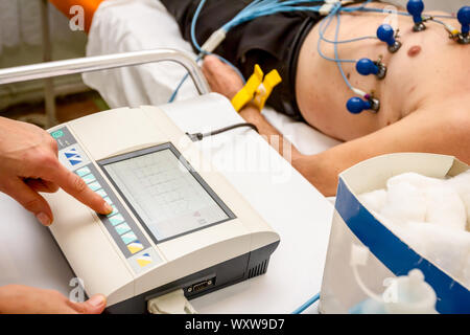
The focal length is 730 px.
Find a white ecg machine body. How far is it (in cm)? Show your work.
Pixel: (153, 211)
Edges: (50, 132), (240, 281)
Span in the image = √((240 - 50)² + (281 - 132)²) = 241 px
True span ≈ 29.6 cm
Depth = focal length · true span / span in the image = 730 · 29.6 / 241 = 89.7 cm
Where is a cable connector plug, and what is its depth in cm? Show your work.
Pixel: (170, 304)
Edges: (147, 304), (190, 304)
Span in the image = 190 - 147 = 43 px
True span ≈ 4.9 cm
Depth = focal length · true span / span in the image = 730 · 4.9 / 43 = 83.2 cm
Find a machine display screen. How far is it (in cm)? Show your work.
Pixel: (165, 192)
Edges: (108, 159), (220, 222)
Span in the image = √((220 - 108)² + (222 - 159)²) = 129 px
True span ≈ 16.5 cm
Depth = focal length · true span / span in the image = 730 · 16.5 / 129 = 93.4 cm
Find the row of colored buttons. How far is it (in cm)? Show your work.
Pixel: (114, 214)
Edges: (81, 168), (138, 251)
Span in the image = √((138 - 81)² + (251 - 168)²) = 101 px
True span ≈ 12.2 cm
Depth = focal length · true span / span in the image = 730 · 12.2 / 101 = 88.2 cm
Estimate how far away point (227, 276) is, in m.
0.888
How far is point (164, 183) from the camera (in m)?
0.949
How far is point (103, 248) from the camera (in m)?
0.853
